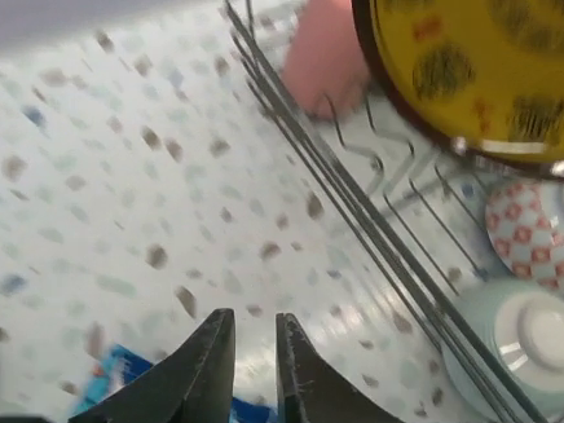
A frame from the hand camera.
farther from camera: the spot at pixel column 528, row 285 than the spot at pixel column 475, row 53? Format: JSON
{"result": true}
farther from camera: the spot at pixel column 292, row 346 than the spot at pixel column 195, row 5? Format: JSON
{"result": false}
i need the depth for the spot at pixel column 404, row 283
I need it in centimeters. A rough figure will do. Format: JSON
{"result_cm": 42}
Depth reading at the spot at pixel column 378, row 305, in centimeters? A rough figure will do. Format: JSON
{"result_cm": 41}
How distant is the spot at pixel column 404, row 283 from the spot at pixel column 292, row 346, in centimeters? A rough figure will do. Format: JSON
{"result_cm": 33}
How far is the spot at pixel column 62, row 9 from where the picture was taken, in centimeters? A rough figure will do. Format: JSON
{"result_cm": 50}
